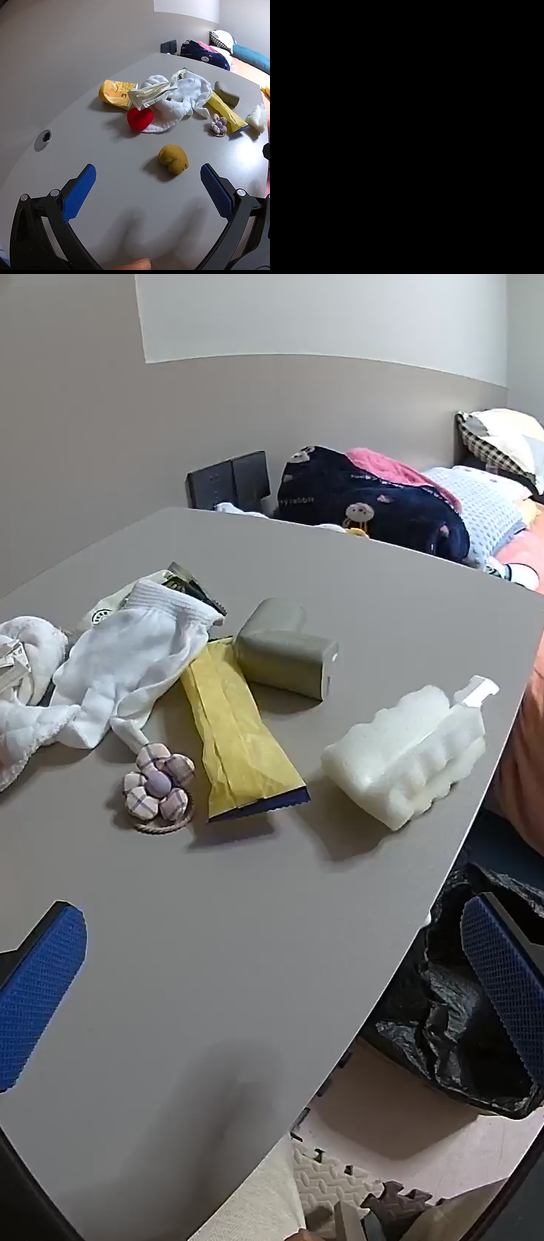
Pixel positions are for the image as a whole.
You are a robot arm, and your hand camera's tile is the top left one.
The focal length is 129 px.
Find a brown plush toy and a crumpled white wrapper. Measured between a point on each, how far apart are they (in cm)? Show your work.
Brown plush toy: at (173, 158), depth ≈ 17.2 cm
Crumpled white wrapper: at (150, 94), depth ≈ 21.1 cm
Offset in the image plane ≈ 10.6 cm
Depth offset = 21.1 - 17.2 = 3.9 cm
Total distance = sqrt(offset in the image plane^2 + depth offset^2) = sqrt(10.6^2 + 3.9^2) = 11.3 cm
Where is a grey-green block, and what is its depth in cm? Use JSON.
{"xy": [226, 93], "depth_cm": 26.0}
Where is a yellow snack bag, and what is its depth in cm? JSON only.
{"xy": [115, 94], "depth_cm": 28.9}
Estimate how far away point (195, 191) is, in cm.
16.4
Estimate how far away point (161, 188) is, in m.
0.17
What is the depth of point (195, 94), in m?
0.28
